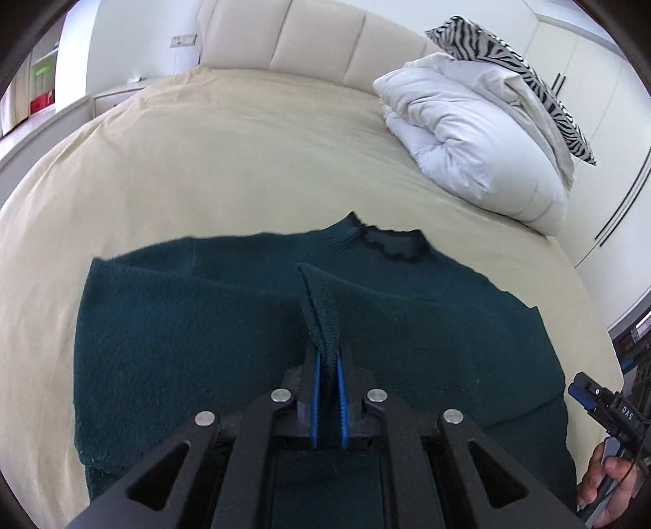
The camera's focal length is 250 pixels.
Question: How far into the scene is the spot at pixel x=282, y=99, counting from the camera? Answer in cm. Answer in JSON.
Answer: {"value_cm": 57.5}

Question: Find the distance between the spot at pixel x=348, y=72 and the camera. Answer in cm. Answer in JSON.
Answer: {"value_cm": 105.9}

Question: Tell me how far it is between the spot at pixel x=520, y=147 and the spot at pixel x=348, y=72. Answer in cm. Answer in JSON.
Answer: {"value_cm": 120.4}

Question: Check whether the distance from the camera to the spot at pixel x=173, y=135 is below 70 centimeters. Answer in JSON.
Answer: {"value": true}

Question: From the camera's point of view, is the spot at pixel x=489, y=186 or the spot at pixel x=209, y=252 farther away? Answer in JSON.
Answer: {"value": "spot at pixel x=489, y=186"}

